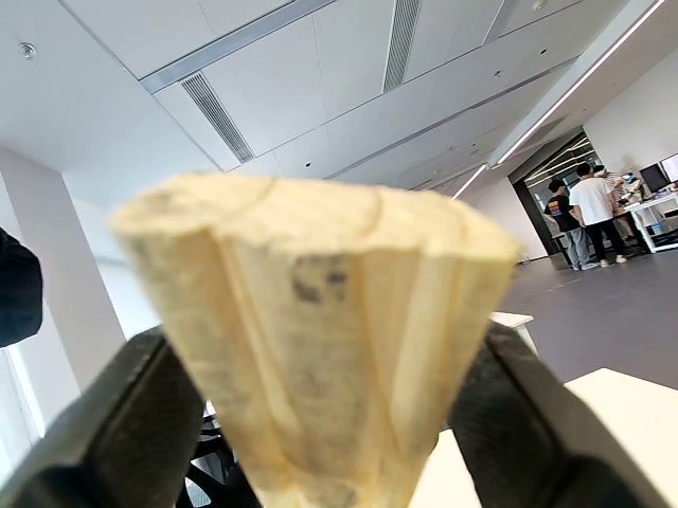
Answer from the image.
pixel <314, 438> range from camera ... 6.7 cm
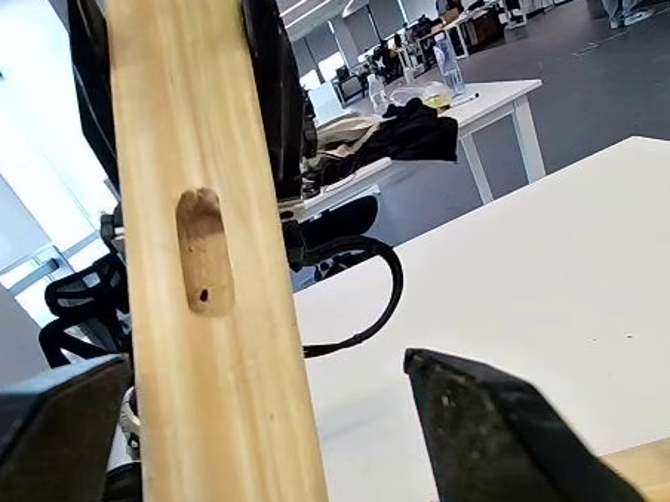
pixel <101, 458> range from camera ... 7.4 cm
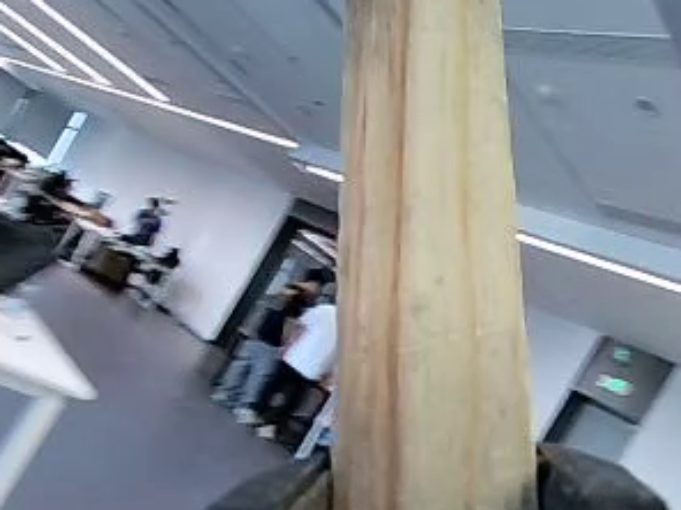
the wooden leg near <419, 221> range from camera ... 10.6 cm
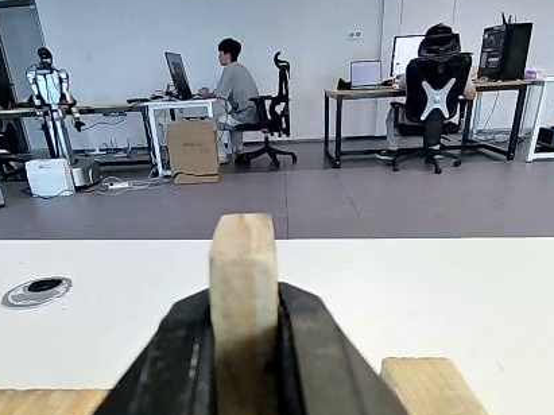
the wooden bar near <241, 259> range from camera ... 7.1 cm
